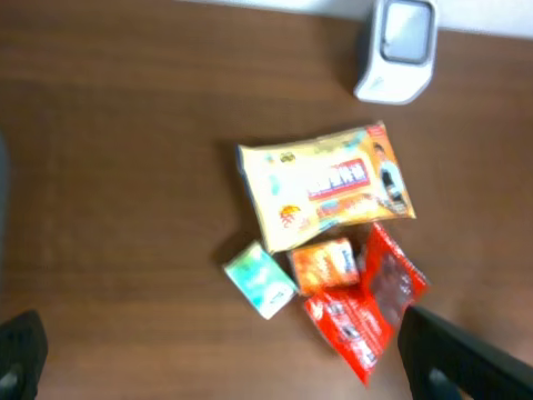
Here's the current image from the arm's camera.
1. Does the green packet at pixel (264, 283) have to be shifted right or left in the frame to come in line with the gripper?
left
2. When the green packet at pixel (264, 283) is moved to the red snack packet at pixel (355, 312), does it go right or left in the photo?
right
